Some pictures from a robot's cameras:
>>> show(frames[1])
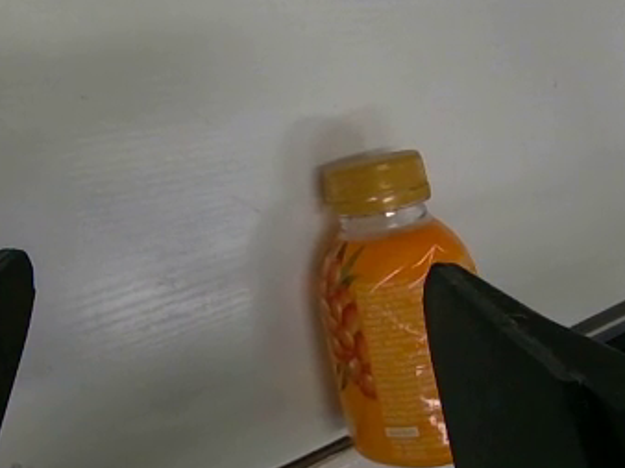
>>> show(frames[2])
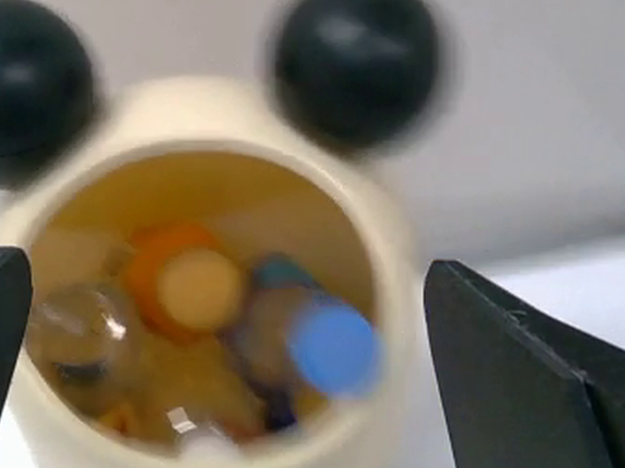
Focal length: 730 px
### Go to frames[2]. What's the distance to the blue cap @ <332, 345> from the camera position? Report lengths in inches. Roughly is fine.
It's roughly 11 inches from the lens.

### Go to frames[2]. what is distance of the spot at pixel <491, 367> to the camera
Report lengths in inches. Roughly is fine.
Somewhere near 4 inches.

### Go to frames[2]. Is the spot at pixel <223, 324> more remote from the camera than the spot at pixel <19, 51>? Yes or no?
Yes.

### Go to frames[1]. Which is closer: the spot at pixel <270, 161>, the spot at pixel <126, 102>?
The spot at pixel <126, 102> is nearer the lens.

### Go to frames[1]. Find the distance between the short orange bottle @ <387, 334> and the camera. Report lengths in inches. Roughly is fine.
Depth: 11 inches.

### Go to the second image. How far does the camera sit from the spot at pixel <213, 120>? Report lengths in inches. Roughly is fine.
Close to 11 inches.

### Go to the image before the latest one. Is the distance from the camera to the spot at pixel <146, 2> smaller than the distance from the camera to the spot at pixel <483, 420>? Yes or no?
No.

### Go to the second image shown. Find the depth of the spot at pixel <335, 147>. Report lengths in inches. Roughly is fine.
Around 11 inches.

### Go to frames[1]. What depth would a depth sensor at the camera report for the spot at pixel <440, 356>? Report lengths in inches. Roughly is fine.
I'd estimate 5 inches.

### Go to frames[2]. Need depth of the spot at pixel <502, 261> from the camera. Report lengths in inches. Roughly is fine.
Looks like 27 inches.

